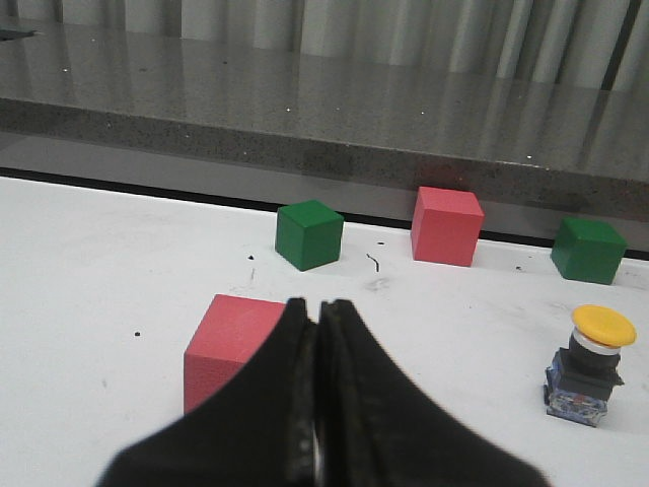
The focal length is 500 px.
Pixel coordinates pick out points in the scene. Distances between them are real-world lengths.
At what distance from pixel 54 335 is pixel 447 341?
0.995ft

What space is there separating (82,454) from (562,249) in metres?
0.472

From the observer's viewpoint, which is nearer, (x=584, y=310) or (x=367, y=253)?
(x=584, y=310)

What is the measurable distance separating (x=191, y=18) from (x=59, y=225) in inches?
30.08

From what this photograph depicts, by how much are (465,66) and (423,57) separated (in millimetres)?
98

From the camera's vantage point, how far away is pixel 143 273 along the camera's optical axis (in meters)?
0.454

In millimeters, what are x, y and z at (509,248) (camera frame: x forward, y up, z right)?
(570, -31, 210)

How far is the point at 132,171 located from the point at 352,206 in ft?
0.875

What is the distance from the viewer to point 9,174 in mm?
616

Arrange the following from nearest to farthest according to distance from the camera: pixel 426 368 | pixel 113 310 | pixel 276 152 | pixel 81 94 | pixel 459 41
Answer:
pixel 426 368 < pixel 113 310 < pixel 276 152 < pixel 81 94 < pixel 459 41

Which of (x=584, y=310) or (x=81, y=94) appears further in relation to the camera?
(x=81, y=94)

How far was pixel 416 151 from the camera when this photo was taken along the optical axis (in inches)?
21.66

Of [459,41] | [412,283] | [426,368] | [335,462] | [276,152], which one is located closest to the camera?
[335,462]

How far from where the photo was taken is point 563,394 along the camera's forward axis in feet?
1.110

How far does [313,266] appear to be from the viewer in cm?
48.8

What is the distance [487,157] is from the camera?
552 millimetres

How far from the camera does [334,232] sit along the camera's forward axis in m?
0.486

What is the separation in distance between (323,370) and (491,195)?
49.6 centimetres

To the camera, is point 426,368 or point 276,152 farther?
point 276,152

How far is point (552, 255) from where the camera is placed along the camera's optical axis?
21.86 inches

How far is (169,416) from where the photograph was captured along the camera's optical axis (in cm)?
31.4

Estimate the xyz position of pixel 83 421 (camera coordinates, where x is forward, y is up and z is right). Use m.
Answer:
(0.305, -0.122, -0.147)

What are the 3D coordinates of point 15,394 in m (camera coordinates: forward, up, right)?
(0.318, -0.110, -0.197)
